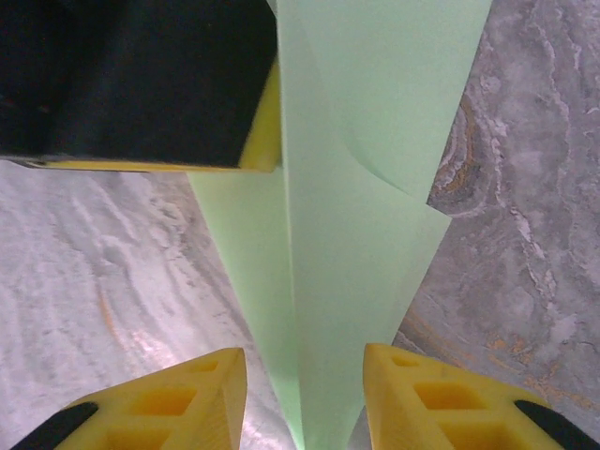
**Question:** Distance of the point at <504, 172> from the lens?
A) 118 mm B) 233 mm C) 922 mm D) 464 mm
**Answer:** A

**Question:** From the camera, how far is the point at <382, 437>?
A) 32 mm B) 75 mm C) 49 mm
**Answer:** B

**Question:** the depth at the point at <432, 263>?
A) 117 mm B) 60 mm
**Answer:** A

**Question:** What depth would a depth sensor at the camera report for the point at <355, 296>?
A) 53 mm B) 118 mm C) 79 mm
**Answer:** B

